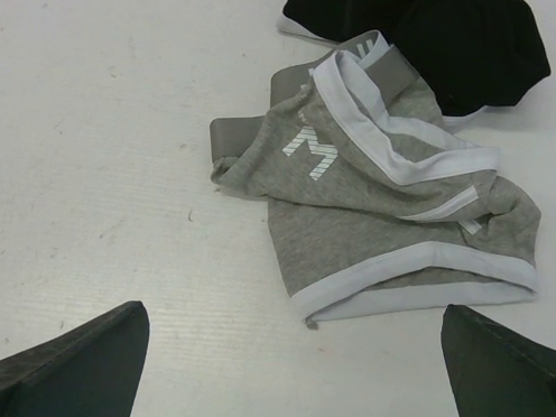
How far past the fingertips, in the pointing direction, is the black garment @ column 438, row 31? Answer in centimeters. That'd be 26.0 cm.
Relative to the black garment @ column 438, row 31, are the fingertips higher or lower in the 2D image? The fingertips are lower in the 2D image.
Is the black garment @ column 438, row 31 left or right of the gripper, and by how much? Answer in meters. About 0.100 m right.
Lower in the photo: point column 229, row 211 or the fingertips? In the photo, the fingertips appear lower than point column 229, row 211.
